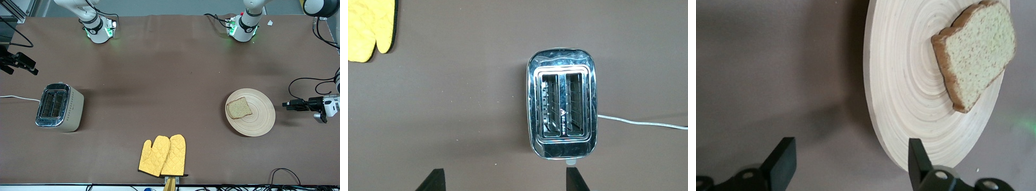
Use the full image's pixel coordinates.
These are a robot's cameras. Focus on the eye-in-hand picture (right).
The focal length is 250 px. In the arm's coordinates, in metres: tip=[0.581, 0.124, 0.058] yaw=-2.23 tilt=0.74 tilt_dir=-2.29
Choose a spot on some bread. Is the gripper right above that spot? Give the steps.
Bread: at (977, 54)
Going straight down, the gripper lands at: (805, 131)
Gap right in the image ~ 0.238 m
Gap up in the image ~ 0.048 m
Image right, in the arm's axes = (cos(yaw), sin(yaw)) = (cos(-2.23), sin(-2.23)) = (-0.612, -0.790)
Image up, in the arm's axes = (-sin(yaw), cos(yaw)) = (0.790, -0.612)
Move = gap right * image right + gap up * image up = 0.238 * (-0.612, -0.790) + 0.048 * (0.790, -0.612) = (-0.108, -0.217) m
New position = tip + move = (0.581, 0.124) + (-0.108, -0.217) = (0.473, -0.093) m
Distance to move = sqrt((-0.108)**2 + (-0.217)**2) = 0.242 m
Lined up (within 0.02 m)? 0.242 >= 0.02, so no
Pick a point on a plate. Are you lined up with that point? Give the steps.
Plate: at (917, 34)
Going straight down, the gripper lands at: (805, 131)
Gap right in the image ~ 0.138 m
Gap up in the image ~ 0.077 m
Image right, in the arm's axes = (cos(yaw), sin(yaw)) = (cos(-2.23), sin(-2.23)) = (-0.612, -0.790)
Image up, in the arm's axes = (-sin(yaw), cos(yaw)) = (0.790, -0.612)
Move = gap right * image right + gap up * image up = 0.138 * (-0.612, -0.790) + 0.077 * (0.790, -0.612) = (-0.024, -0.156) m
New position = tip + move = (0.581, 0.124) + (-0.024, -0.156) = (0.557, -0.032) m
Distance to move = sqrt((-0.024)**2 + (-0.156)**2) = 0.158 m
Lined up (within 0.02 m)? 0.158 >= 0.02, so no
